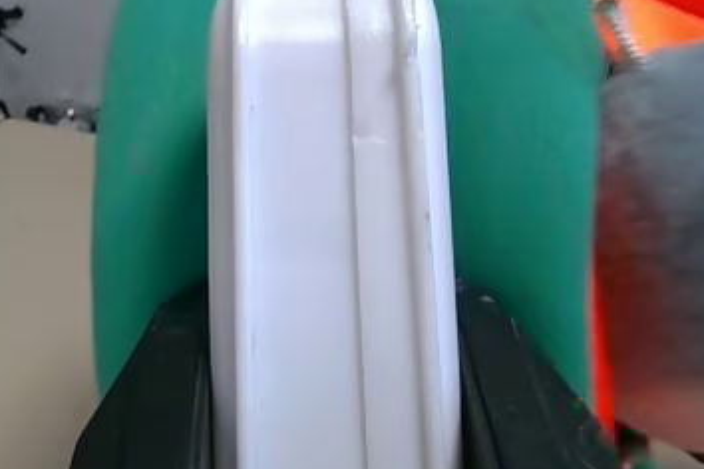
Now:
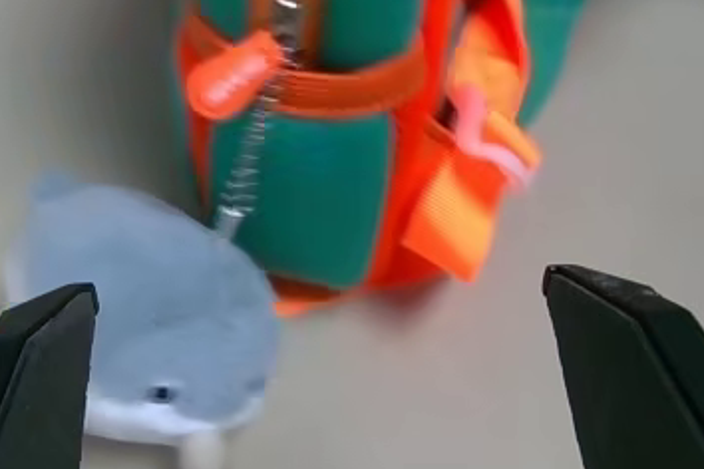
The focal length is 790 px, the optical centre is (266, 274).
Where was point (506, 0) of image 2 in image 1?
out of view
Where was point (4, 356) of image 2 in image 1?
on the gripper
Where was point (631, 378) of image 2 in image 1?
on the gripper
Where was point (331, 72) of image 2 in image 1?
out of view
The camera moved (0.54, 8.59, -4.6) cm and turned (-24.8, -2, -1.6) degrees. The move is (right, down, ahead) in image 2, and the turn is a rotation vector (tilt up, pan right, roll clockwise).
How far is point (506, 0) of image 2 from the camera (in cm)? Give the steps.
Same point in image 1: out of view, so can't triangulate
Depth by eye: about 25.7 cm
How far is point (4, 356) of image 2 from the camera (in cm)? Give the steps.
Same point in image 1: it moves with the camera, so can't triangulate
Depth by eye: about 9.6 cm
